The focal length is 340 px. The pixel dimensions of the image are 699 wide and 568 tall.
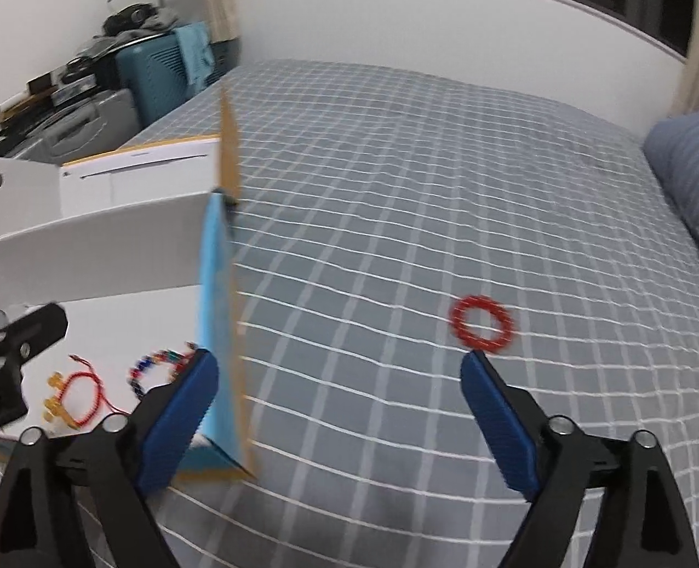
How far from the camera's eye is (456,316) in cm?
34.4

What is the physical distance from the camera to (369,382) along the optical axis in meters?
0.292

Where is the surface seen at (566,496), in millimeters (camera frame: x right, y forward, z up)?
(43, 47, -43)

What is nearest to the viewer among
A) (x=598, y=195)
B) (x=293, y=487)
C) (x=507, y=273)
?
(x=293, y=487)

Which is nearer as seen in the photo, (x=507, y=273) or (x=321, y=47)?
(x=507, y=273)

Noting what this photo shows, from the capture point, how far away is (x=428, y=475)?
235 mm

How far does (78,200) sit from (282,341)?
1.495 ft

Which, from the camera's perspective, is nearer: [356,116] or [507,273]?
[507,273]

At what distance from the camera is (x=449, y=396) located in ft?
0.924

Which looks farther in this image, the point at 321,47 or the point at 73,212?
the point at 321,47

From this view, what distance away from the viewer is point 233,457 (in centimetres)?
17.6

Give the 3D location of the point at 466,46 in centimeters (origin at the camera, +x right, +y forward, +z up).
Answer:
(38.0, 83.4, 74.8)

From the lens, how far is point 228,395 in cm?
20.5

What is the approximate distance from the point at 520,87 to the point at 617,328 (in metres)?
0.909

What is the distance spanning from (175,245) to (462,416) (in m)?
0.321

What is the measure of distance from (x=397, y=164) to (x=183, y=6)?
111.0cm

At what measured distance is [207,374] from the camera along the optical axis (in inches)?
3.90

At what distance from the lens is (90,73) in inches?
23.69

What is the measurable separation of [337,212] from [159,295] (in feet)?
0.883

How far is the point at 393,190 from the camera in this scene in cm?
53.1

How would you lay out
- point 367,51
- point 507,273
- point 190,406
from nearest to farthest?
point 190,406
point 507,273
point 367,51

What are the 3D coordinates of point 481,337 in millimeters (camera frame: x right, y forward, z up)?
(137, 331, -57)

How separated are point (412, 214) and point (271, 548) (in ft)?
1.462
